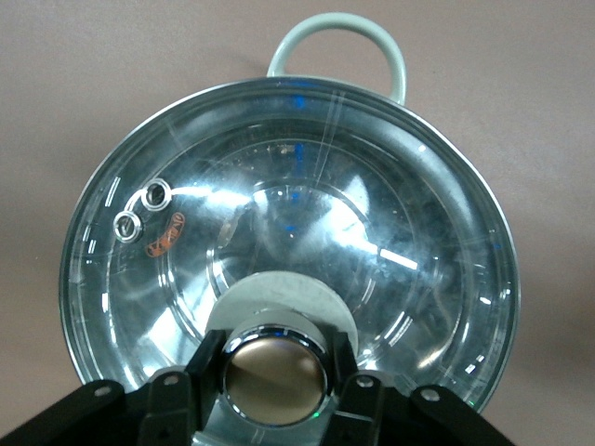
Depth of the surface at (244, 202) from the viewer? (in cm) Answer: It's about 18.3 cm away.
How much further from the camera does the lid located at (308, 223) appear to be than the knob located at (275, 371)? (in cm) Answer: 5.3 cm, approximately.
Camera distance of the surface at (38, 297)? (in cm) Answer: Depth: 33.4 cm.
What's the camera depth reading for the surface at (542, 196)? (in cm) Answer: 30.7 cm from the camera.
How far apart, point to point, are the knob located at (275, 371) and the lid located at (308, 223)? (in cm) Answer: Somewhere around 7.7 cm.
